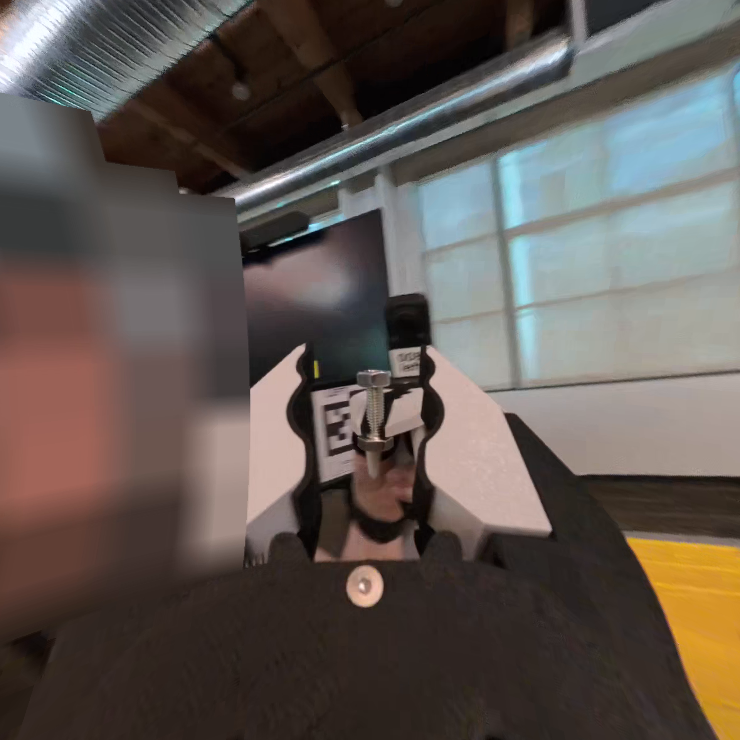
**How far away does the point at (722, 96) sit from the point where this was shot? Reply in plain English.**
Roughly 7.0 feet.

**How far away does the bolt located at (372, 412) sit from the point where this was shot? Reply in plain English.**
Roughly 0.5 feet.

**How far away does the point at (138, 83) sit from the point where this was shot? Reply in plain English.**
Roughly 5.4 feet.

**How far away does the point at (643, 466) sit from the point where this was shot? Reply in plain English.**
Roughly 7.7 feet.

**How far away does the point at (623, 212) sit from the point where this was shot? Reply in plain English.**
Roughly 7.8 feet.

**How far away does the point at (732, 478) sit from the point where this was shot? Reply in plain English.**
Roughly 7.2 feet.

